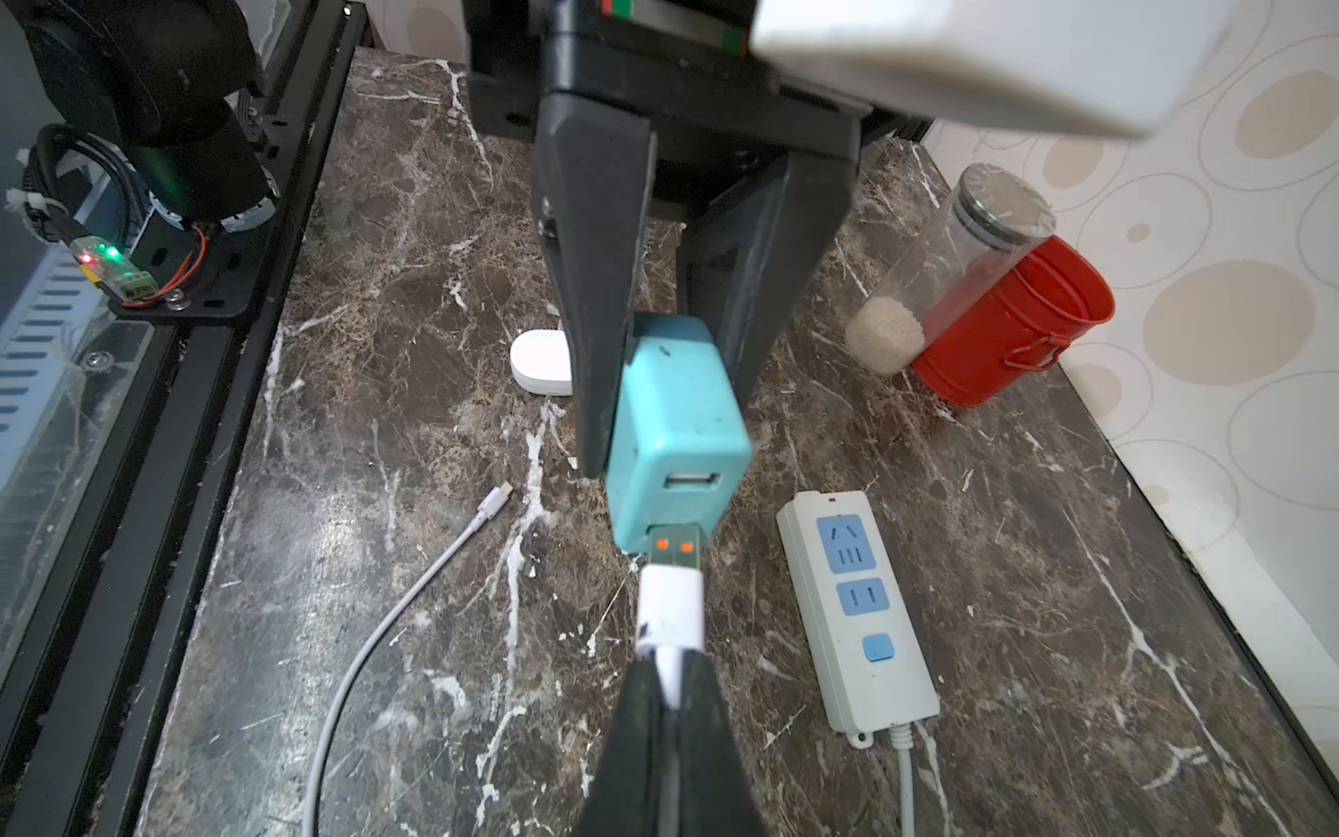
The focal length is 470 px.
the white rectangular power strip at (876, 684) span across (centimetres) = 6.4
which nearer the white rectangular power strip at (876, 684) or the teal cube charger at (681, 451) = teal cube charger
